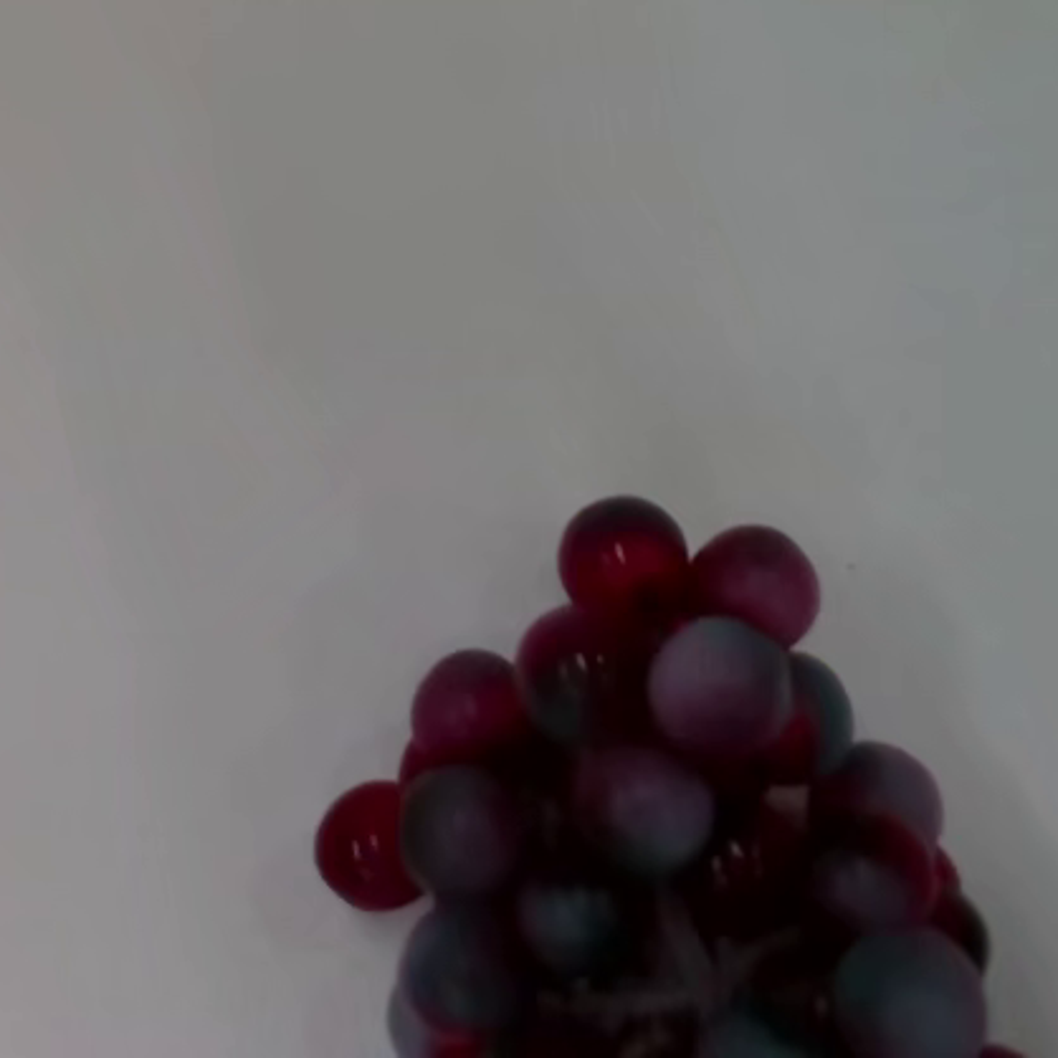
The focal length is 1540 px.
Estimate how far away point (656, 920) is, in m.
0.22
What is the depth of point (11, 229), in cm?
31.7
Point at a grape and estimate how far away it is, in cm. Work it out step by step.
Location: (360, 836)
Endpoints: (350, 791), (374, 910)
Apparent size = sqrt((374 - 350)**2 + (910 - 791)**2) = 121 px
Real size ~ 2.0 cm
Depth = focal length * real size / apparent size = 1540 * 2.0 / 121 = 25.5 cm
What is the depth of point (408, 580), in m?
0.29
